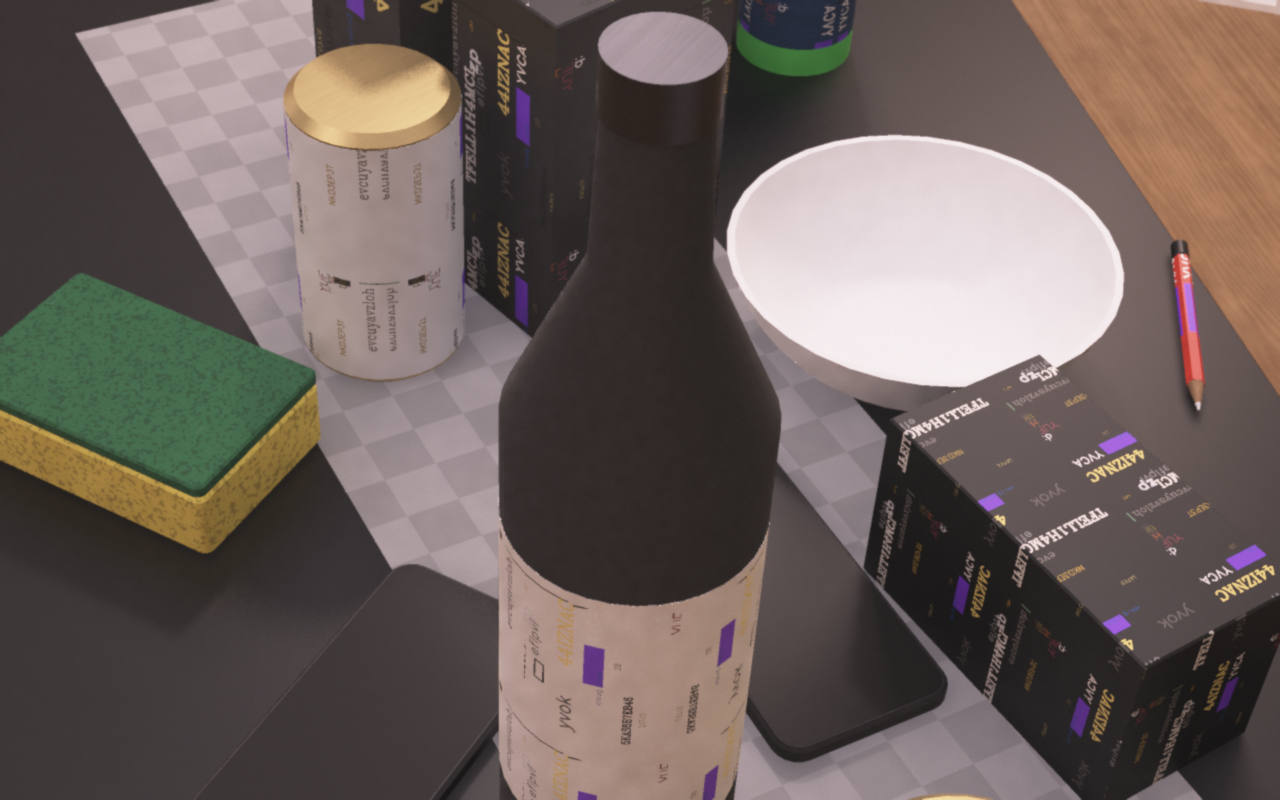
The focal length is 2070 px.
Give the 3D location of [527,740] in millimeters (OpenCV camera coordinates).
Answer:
(-33, 101, 613)

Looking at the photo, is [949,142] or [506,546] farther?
[949,142]

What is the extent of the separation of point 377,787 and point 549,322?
0.215m

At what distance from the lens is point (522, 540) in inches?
21.97

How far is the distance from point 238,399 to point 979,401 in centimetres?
27.1

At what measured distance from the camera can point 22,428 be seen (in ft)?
2.516

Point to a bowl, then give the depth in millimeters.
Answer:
(920, 266), 893 millimeters

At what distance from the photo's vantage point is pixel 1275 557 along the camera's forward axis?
2.574ft

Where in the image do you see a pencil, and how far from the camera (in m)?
(1188, 320), 0.873 m

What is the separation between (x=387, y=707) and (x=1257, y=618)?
0.288 meters

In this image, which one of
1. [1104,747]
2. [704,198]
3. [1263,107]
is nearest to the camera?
[704,198]

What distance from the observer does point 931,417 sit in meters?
0.718

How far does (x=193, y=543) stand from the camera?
2.485 ft

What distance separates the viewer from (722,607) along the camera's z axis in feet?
1.859

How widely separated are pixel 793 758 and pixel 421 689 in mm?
129

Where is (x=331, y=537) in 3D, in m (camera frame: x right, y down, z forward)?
(-0.115, 0.051, 0.770)

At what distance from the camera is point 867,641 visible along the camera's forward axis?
28.89 inches

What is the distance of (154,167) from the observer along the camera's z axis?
3.049ft
